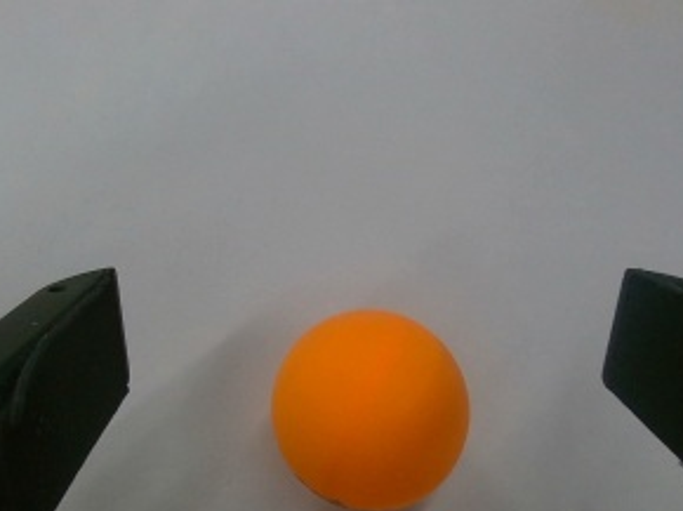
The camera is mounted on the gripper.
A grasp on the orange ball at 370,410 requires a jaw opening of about 38 mm.
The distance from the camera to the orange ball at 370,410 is 90 mm.
